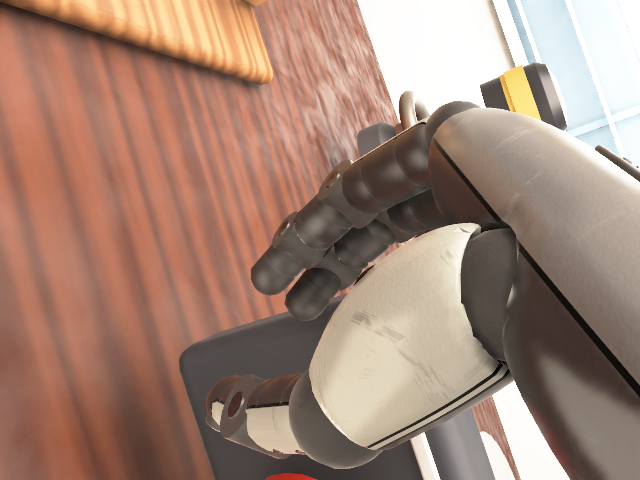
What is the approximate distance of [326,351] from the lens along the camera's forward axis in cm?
9.1

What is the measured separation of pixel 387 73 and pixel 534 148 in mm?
2736

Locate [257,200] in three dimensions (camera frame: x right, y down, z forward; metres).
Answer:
(-0.045, -0.028, 0.414)

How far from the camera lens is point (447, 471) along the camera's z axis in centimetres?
18.4

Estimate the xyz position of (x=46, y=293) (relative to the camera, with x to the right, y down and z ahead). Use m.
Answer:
(-0.110, 0.021, 0.231)

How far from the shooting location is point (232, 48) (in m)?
0.41

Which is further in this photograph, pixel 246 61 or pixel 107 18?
pixel 246 61

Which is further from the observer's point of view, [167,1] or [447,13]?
[447,13]

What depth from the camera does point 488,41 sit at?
99.04 inches

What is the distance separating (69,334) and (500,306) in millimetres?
206

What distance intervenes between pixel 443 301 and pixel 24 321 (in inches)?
7.59

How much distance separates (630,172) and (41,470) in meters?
0.21

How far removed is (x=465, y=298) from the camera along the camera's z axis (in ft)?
0.25

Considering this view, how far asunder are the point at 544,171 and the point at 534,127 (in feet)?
0.05

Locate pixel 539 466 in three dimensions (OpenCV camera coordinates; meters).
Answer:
(0.990, 1.021, 2.603)

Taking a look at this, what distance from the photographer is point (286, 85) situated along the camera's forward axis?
1.750 feet

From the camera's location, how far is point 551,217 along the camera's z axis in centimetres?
7.2

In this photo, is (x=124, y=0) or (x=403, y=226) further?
(x=124, y=0)

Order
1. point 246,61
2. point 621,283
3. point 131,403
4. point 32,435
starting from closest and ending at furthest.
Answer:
point 621,283 → point 32,435 → point 131,403 → point 246,61

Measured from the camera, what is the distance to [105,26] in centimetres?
30.0

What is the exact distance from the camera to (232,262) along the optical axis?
359 mm

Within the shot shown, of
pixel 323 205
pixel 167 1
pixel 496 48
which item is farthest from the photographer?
pixel 496 48

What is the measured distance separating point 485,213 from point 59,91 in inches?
9.77
